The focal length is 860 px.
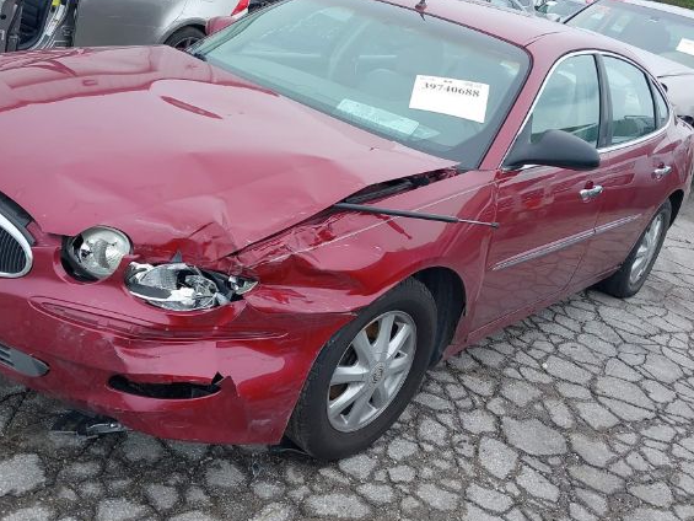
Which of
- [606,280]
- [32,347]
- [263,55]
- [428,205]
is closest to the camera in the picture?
[32,347]

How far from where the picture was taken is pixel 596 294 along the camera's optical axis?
18.7 feet

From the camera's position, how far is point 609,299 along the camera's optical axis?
5.65 metres

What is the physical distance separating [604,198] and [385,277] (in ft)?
6.23

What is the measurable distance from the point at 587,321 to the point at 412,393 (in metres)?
2.22

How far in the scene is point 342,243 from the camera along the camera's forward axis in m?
2.65

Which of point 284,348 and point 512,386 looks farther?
point 512,386

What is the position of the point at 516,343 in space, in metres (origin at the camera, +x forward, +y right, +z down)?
(4.59, 0.88, 0.43)

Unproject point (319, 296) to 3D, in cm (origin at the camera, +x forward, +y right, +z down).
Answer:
(260, -8, 11)

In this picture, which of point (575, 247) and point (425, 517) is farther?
point (575, 247)

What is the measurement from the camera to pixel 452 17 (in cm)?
391

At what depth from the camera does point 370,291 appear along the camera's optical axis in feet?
8.94

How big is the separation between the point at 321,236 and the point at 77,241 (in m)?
0.72

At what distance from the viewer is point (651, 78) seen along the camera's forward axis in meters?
5.05

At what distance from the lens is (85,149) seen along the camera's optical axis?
2.61 m

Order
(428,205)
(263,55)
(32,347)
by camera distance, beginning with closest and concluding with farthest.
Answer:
(32,347) < (428,205) < (263,55)

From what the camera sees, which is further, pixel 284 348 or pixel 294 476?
pixel 294 476

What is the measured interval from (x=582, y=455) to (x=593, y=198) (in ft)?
3.90

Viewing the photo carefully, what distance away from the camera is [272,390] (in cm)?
257

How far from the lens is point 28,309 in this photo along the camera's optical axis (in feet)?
7.80

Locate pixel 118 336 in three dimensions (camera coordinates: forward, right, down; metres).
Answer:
(2.35, -0.63, 0.21)

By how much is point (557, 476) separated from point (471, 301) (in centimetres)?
78

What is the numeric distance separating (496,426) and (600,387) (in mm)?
903
